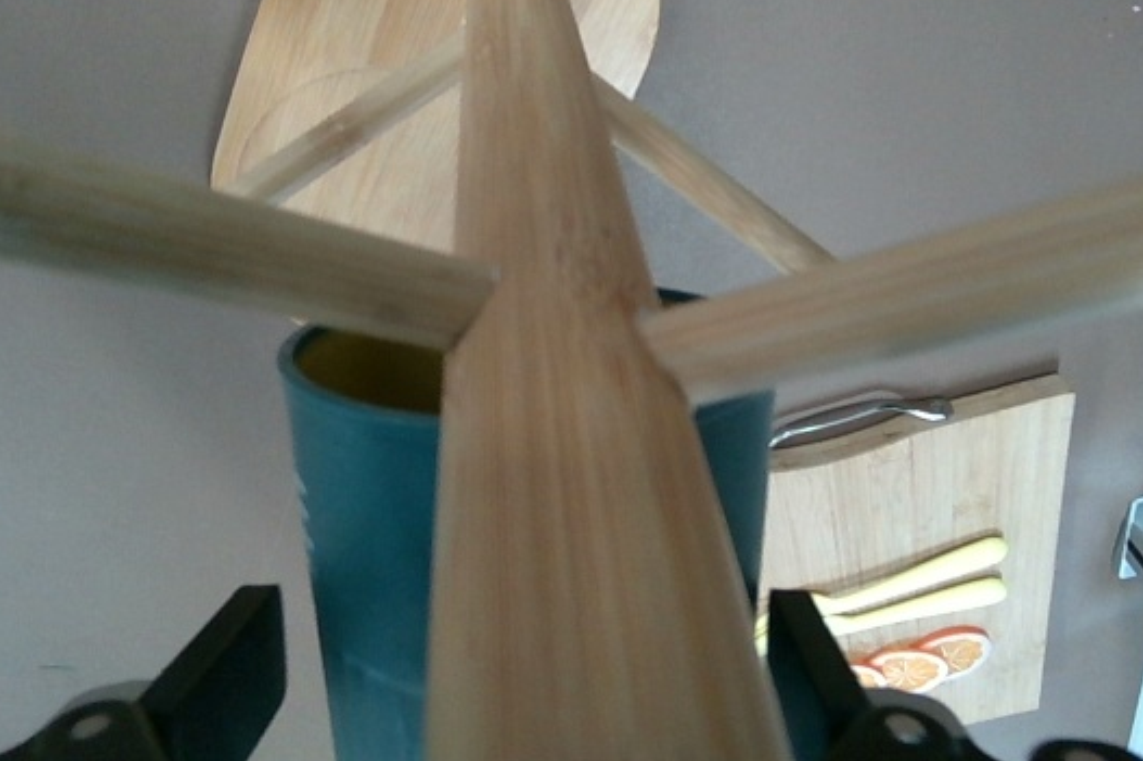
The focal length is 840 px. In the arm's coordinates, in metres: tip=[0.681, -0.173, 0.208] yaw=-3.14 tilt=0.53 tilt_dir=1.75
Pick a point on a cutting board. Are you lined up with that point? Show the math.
Cutting board: at (870, 501)
Going straight down, the gripper lands at: (493, 175)
Offset right in the image ≈ 0.189 m
Offset up in the image ≈ -0.198 m
Image right, in the arm's axes = (cos(yaw), sin(yaw)) = (cos(-3.14), sin(-3.14)) = (-1.000, -0.002)
Image up, in the arm's axes = (-sin(yaw), cos(yaw)) = (0.002, -1.000)
Move = offset right × image right + offset up × image up = 0.189 × (-1.000, -0.002) + (-0.198) × (0.002, -1.000) = (-0.189, 0.198) m
Goal = tip + move = (0.681, -0.173) + (-0.189, 0.198) = (0.492, 0.025) m
Distance to move = √((-0.189)² + 0.198²) = 0.274 m
Lined up (within 0.02 m)? 0.274 ≥ 0.02, so no
